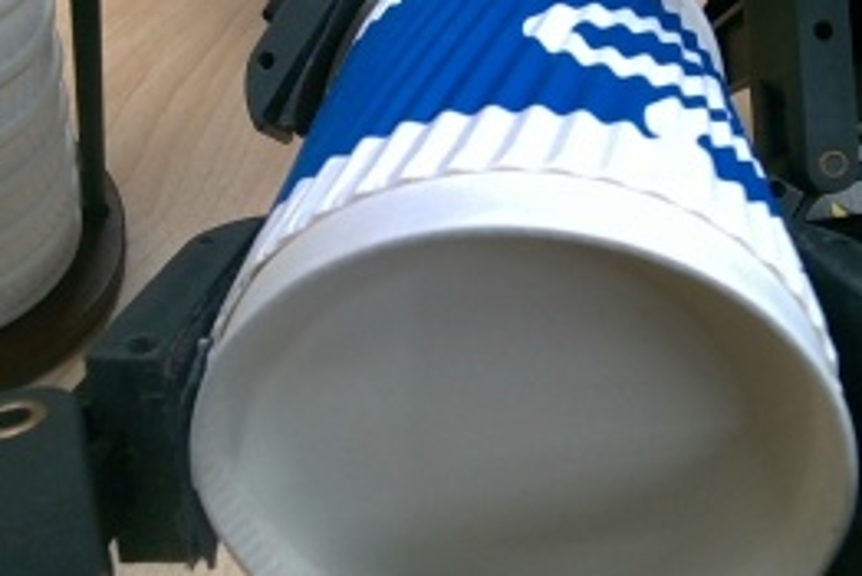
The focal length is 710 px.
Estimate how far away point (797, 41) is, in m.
0.118
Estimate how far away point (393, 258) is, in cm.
6.1
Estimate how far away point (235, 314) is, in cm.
6.5
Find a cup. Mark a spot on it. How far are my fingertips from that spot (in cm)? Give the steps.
Where the fingertips would meet: at (503, 265), depth ≈ 11.2 cm
Cup: at (521, 419), depth ≈ 6.8 cm
Ahead = object depth - fingertip depth = 6.8 - 11.2 = -4.4 cm
Right of the fingertips ≈ -0.3 cm
Down from the fingertips ≈ 1.2 cm
Total distance = √(ahead² + right² + down²) = √((-4.4)² + (-0.3)² + 1.2²) = 4.6 cm
